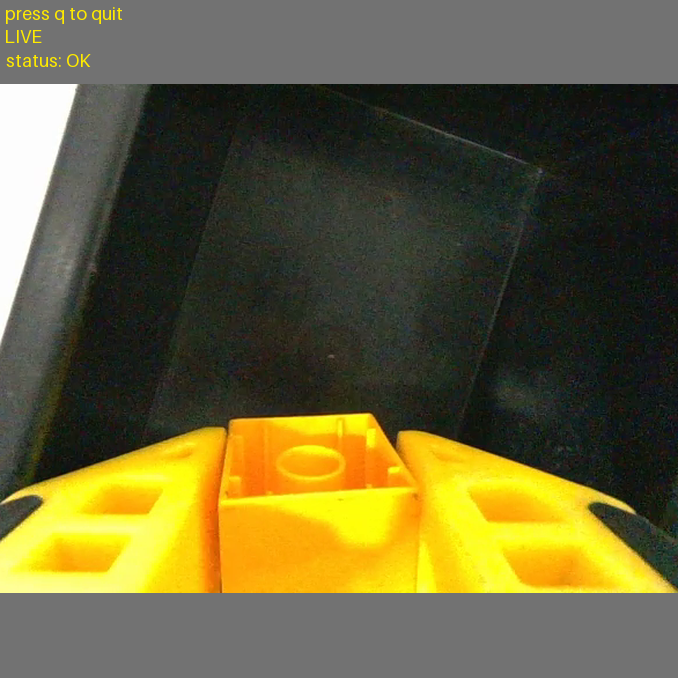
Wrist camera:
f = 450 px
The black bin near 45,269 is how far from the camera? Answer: 68 millimetres
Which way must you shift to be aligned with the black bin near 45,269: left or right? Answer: Left
